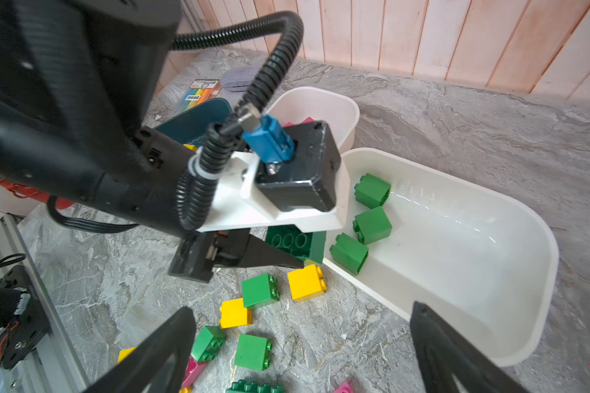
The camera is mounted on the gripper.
If the image were flipped so that left becomes right, which side of the yellow cube located at (306, 284) would the pink cube located at (195, 367) be on, right or left?
Answer:
Right
Seen by the camera, which item is not farther left, the pink cube located at (195, 367) or the yellow cube located at (306, 284)?
Answer:
The yellow cube
Suppose another picture is butted against this photo's right edge. Is the white plastic tub located at (466, 257) nearer that shared border than the opposite edge?
Answer:
Yes
